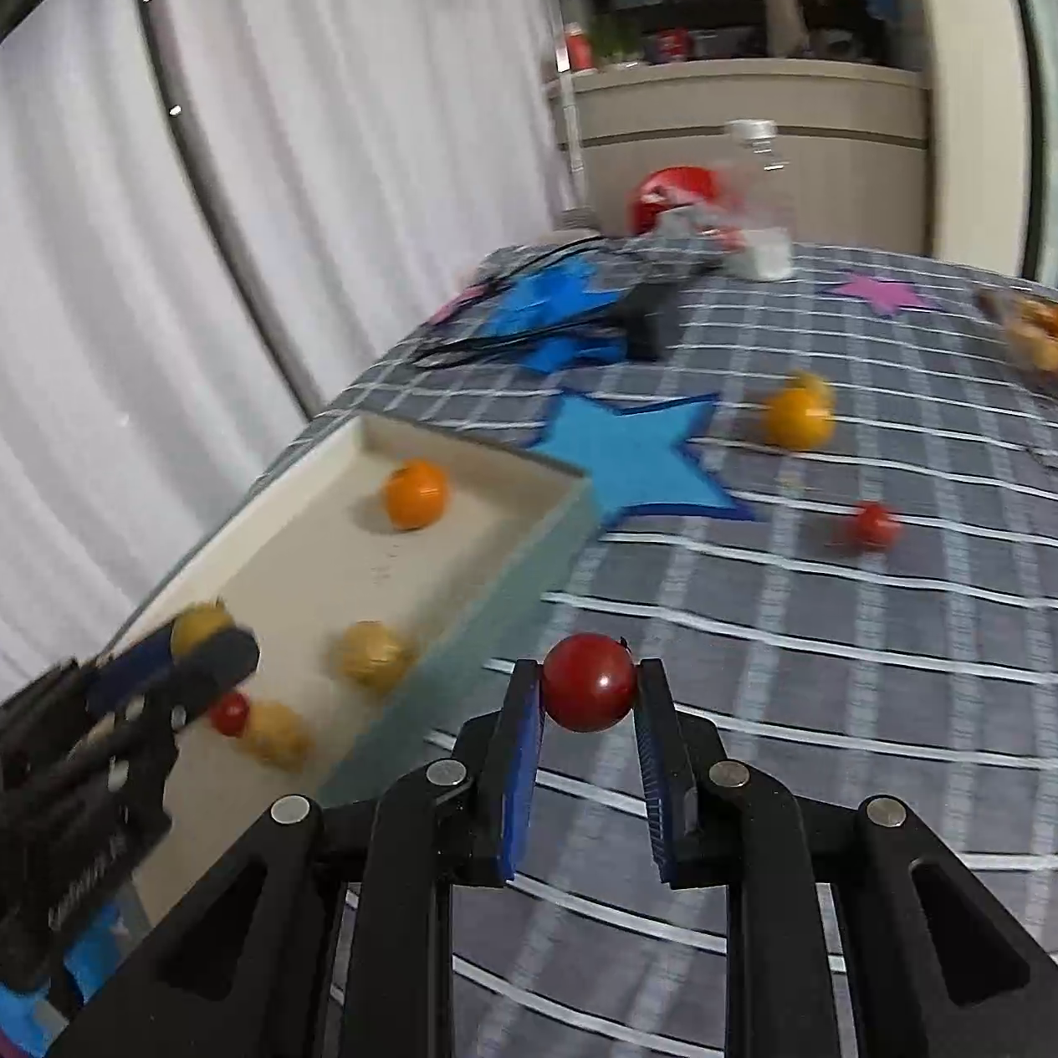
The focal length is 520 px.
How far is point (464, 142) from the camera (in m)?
0.987
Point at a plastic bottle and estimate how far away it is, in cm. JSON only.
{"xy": [753, 184], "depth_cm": 36.3}
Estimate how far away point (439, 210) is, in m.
0.990
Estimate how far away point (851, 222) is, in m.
1.149
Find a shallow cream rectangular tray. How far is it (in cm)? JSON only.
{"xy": [307, 561], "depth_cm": 27.4}
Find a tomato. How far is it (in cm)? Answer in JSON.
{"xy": [585, 671], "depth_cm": 10.5}
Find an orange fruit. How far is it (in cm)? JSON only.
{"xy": [414, 489], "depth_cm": 25.6}
